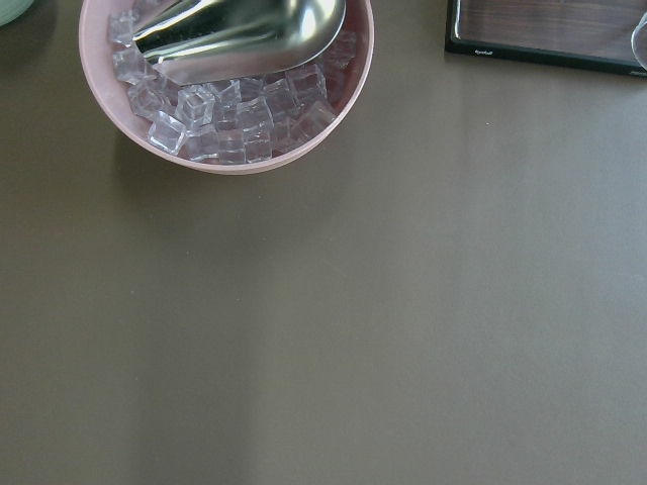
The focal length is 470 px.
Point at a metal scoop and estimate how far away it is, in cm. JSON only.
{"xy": [200, 40], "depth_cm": 32.6}
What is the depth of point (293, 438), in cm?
37.6
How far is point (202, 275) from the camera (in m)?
0.390
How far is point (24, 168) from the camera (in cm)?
39.4
